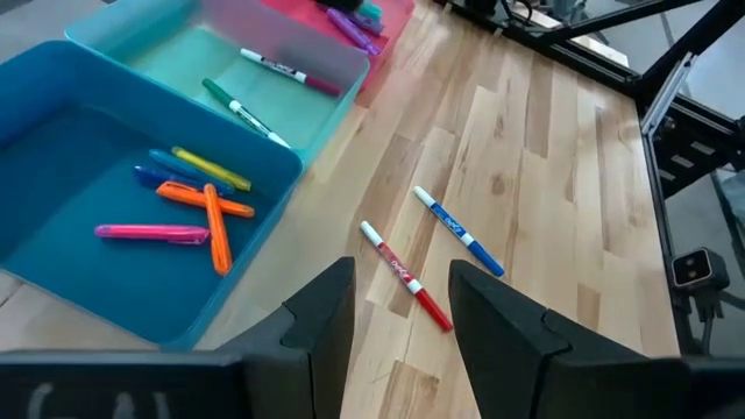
[request] Going from the top of the image toward the bottom, which do you get to later: the red marker @ <414, 286> or the blue marker @ <169, 161>?
A) the red marker
B) the blue marker
[reply] A)
[request] Reading the picture like a line of English text, which of the blue marker @ <169, 161> or the red marker @ <414, 286> would you reach last?
A) the blue marker
B) the red marker
[reply] B)
[request] For the shortest reach from an image edge to the blue marker @ <169, 161>, should the arm enter from the right or left edge?
A) right
B) left
[reply] B)
[request] Want the pink marker @ <182, 234> closer to the image centre? Push it from which side, right or left?
A) left
B) right
[reply] A)
[request] With left and right reversed by mistake, which of the pink marker @ <182, 234> or the red marker @ <414, 286> would be picked as 'the one on the left'?
A) the red marker
B) the pink marker
[reply] A)
[request] Which edge of the photo, right or left, is the blue bin @ <86, 115> farther from?
A) right
B) left
[reply] A)
